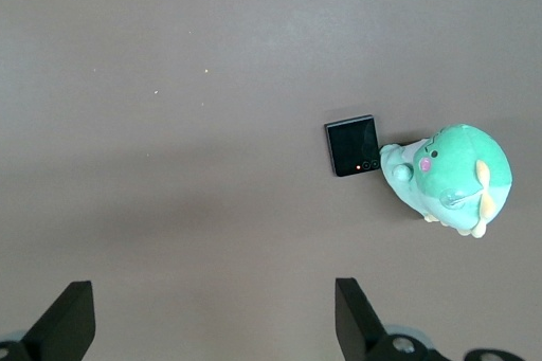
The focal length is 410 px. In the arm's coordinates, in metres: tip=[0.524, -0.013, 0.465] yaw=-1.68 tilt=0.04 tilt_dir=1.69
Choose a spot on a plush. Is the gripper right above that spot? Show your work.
Plush: pixel (450, 174)
Spot straight below the gripper: (244, 138)
Gap right in the picture ≈ 0.235 m
Gap up in the picture ≈ -0.022 m
Picture right, in the arm's axes = (cos(yaw), sin(yaw)) = (cos(-1.68), sin(-1.68)) = (-0.109, -0.994)
Picture up, in the arm's axes = (-sin(yaw), cos(yaw)) = (0.994, -0.109)
Move = gap right * picture right + gap up * picture up = 0.235 * (-0.109, -0.994) + (-0.022) * (0.994, -0.109) = (-0.047, -0.231) m
Goal = tip + move = (0.524, -0.013) + (-0.047, -0.231) = (0.477, -0.244) m
Length of the move = sqrt((-0.047)^2 + (-0.231)^2) = 0.236 m
Lined up (within 0.02 m)? 0.236 >= 0.02, so no
